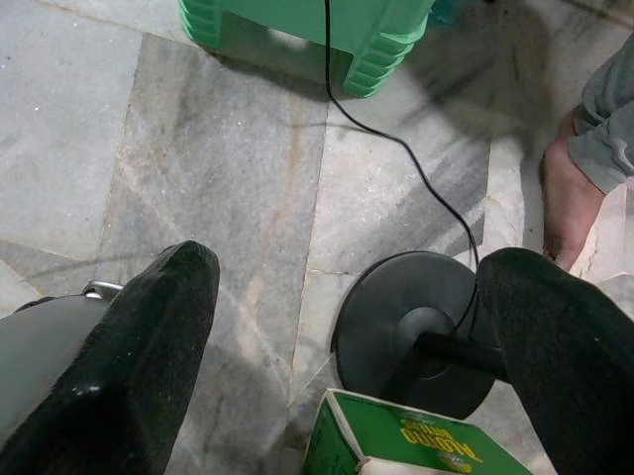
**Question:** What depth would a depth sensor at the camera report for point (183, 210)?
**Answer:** 0.625 m

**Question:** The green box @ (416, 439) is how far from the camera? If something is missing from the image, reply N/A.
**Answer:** 0.554 m

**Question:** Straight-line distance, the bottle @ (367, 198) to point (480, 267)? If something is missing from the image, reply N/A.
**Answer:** N/A

